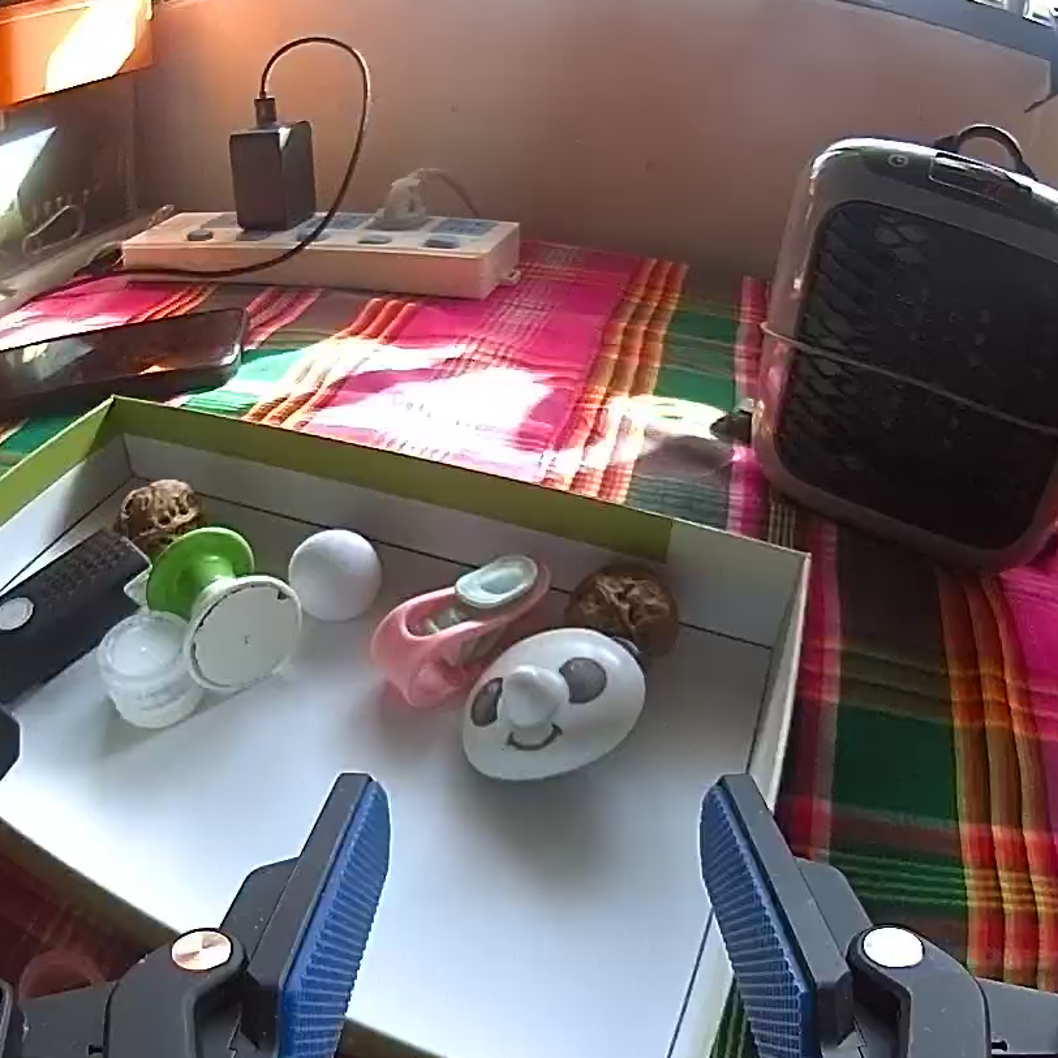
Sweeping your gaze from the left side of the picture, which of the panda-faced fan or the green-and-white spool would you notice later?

The panda-faced fan

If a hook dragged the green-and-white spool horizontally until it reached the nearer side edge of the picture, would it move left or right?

Left

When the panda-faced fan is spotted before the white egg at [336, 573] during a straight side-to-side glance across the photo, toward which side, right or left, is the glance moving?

Left

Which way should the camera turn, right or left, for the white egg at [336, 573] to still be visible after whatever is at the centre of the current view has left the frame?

Left

